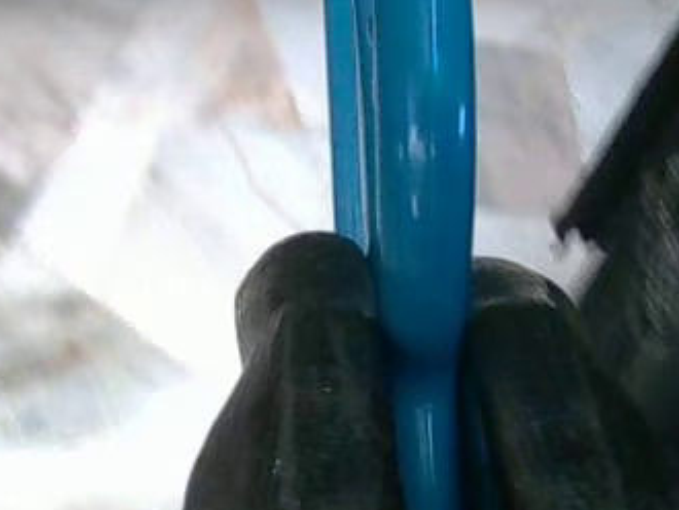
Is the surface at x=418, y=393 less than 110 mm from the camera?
yes

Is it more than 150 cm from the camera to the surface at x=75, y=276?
no

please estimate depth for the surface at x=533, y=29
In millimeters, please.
around 1025 mm

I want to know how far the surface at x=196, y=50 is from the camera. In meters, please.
around 1.016 m

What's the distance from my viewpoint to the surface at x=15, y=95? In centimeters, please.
around 98.3 cm

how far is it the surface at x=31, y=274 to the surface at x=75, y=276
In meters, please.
around 0.046 m

